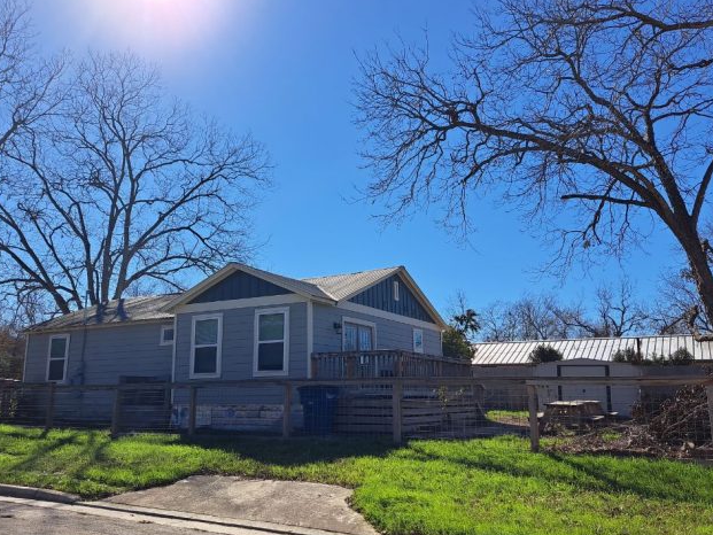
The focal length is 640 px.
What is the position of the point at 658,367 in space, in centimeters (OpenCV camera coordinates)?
(1288, 429, 2760)

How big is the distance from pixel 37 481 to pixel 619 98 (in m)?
12.3

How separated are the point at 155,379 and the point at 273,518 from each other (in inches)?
457

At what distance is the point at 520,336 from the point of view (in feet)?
217

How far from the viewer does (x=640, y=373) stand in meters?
26.6

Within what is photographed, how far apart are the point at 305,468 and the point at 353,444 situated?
1.94 m

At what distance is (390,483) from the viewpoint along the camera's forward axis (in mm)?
8496

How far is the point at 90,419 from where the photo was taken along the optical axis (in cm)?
1871

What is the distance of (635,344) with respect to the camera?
30747 mm

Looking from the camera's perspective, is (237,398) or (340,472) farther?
(237,398)

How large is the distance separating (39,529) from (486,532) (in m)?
4.80

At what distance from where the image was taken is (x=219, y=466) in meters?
10.4

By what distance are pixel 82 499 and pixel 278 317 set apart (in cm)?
727

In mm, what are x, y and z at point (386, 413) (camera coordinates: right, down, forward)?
(628, 3099, 13578)

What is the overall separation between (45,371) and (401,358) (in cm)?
1358

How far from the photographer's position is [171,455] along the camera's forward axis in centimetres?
1128

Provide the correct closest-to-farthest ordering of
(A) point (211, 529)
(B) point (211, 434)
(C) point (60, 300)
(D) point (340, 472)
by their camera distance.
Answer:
(A) point (211, 529)
(D) point (340, 472)
(B) point (211, 434)
(C) point (60, 300)

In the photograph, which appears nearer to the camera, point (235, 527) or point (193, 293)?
point (235, 527)

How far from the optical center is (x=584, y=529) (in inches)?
247

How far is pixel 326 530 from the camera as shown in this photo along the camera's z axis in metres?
7.11

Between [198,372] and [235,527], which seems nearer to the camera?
[235,527]

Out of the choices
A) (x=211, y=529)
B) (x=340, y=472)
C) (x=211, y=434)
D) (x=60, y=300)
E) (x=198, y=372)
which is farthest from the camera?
(x=60, y=300)

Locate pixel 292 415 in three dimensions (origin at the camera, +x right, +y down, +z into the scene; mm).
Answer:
(-1498, 3431, 14879)
